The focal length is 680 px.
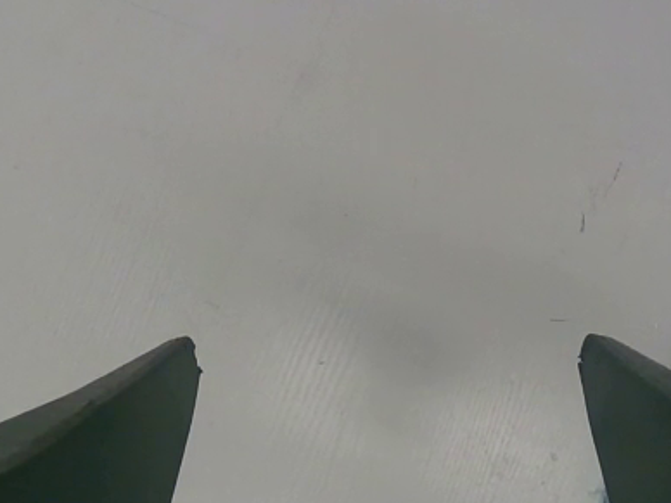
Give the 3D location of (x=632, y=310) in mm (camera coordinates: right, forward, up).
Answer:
(200, 438, -40)

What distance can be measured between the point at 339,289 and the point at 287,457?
0.116 metres

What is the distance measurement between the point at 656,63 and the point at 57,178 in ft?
1.402

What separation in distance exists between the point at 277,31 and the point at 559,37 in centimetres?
20.0

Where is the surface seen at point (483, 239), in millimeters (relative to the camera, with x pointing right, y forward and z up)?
(101, 454, 8)

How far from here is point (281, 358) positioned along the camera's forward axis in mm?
456

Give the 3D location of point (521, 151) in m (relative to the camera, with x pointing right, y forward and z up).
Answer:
(0.129, 0.460, 0.069)

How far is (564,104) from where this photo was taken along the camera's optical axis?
0.462m

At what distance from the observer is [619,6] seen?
468mm

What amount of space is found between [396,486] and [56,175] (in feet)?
1.042

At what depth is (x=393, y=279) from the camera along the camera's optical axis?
45.6 cm

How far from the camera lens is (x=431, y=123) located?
0.469 m

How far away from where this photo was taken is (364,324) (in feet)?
1.489

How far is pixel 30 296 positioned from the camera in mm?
479

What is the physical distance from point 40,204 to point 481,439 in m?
0.343

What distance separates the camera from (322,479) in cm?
44.2

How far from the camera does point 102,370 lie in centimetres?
46.7

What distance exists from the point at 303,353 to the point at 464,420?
0.116m
